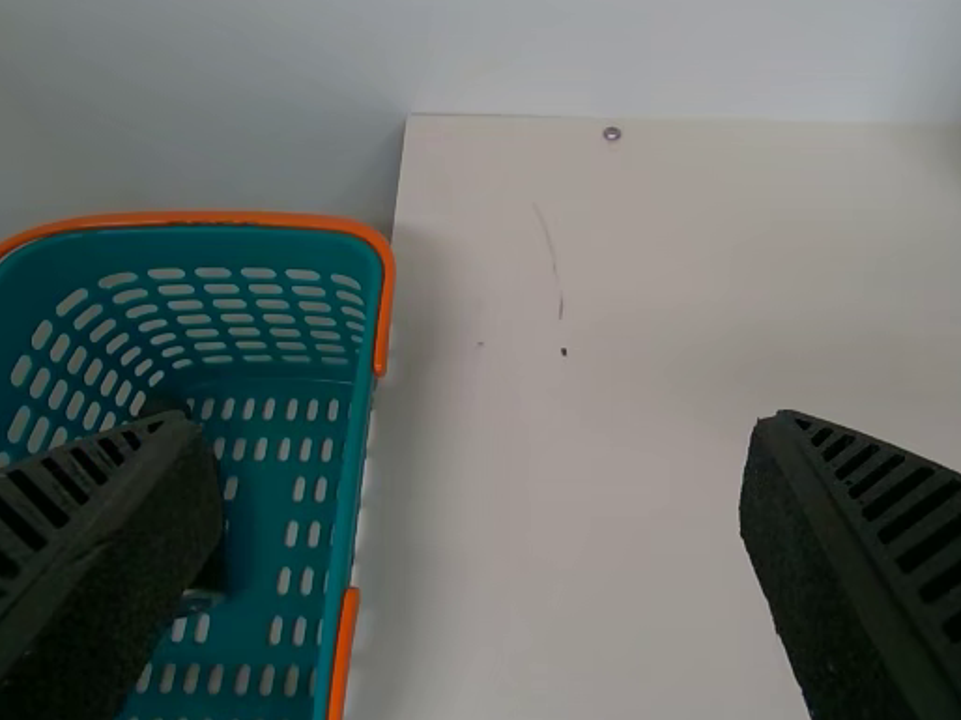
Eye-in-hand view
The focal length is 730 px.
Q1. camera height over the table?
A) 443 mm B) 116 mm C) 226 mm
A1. A

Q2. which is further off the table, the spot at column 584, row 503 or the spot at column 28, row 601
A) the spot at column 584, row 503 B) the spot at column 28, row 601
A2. B

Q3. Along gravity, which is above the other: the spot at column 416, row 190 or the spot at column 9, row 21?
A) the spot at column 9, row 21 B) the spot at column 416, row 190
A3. A

